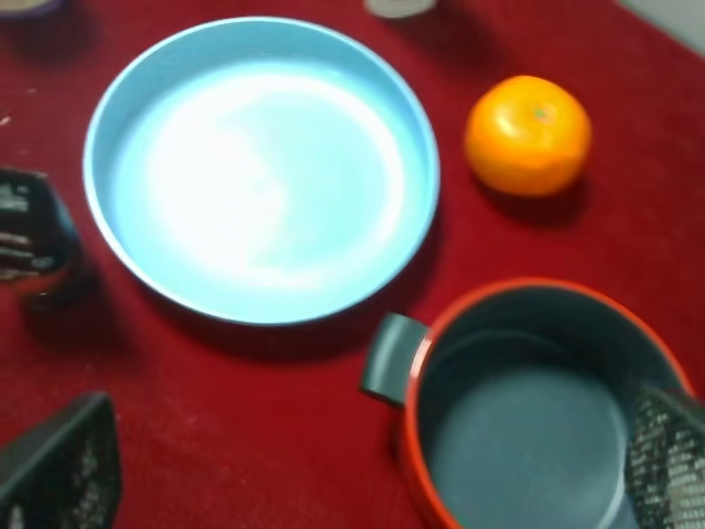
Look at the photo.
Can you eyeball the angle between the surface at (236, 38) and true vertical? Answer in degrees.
21

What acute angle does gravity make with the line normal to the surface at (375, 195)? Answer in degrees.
5

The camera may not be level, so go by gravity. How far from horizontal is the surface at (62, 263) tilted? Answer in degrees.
88

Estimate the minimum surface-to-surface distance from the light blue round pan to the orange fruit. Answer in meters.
0.023

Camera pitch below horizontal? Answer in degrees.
67

